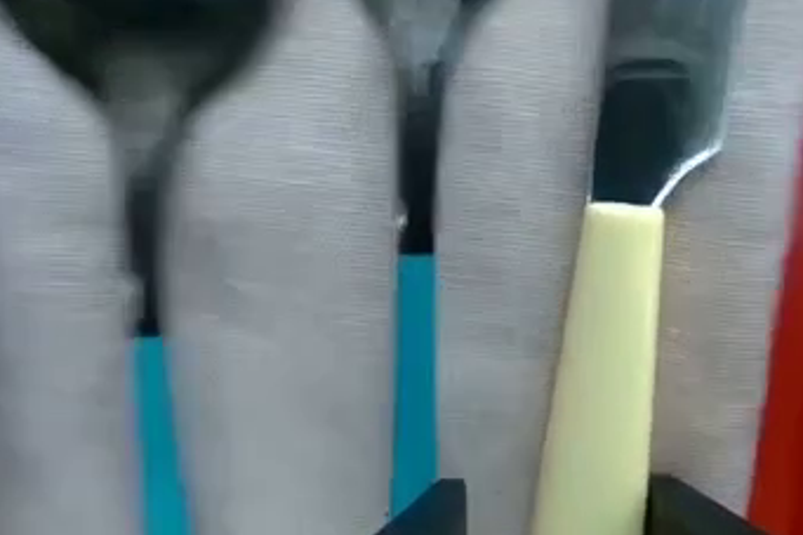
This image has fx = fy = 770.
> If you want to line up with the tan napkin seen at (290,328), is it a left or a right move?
I'd say left.
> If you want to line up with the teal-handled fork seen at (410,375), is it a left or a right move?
I'd say left.
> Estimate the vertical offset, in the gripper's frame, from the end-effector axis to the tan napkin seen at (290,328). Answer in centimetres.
Move the gripper 2.3 cm up.
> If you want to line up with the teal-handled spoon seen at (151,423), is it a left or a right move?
I'd say left.
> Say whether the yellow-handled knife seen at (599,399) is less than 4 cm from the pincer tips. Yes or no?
yes
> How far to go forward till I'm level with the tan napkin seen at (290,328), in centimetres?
Roughly 1.1 cm.
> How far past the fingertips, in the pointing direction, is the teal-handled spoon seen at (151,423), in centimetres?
Something like 0.9 cm.
